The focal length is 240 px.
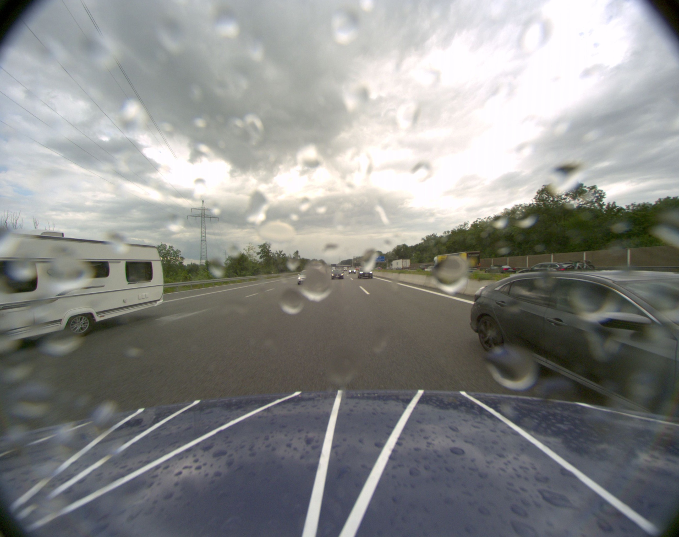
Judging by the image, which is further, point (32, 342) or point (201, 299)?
point (201, 299)

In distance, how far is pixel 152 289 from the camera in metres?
8.26

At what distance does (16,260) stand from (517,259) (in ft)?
189

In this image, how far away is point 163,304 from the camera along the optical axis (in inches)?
344

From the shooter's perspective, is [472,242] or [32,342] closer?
[32,342]

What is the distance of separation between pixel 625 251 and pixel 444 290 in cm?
3106

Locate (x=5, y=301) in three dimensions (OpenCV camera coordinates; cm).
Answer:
(-658, 60, 468)

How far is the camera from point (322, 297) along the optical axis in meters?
13.9

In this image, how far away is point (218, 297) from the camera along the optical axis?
15.4 metres

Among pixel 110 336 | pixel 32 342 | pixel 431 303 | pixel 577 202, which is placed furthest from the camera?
pixel 577 202

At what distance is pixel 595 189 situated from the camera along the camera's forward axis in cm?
3932

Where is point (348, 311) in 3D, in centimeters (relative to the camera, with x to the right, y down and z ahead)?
(27, 153, 910)

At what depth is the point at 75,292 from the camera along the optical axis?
5.89m

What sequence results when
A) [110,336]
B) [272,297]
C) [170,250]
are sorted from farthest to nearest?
[170,250] → [272,297] → [110,336]

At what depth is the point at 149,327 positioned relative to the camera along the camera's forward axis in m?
7.56

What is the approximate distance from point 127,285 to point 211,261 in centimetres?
3630

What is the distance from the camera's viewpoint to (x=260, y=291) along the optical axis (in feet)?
59.9

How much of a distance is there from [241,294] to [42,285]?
37.9 feet

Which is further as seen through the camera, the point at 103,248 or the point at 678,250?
the point at 678,250

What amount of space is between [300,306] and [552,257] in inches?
1790

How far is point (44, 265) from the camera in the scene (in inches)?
208

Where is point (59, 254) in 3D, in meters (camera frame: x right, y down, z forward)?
(-6.60, -0.38, 5.60)

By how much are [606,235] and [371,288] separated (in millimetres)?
40322
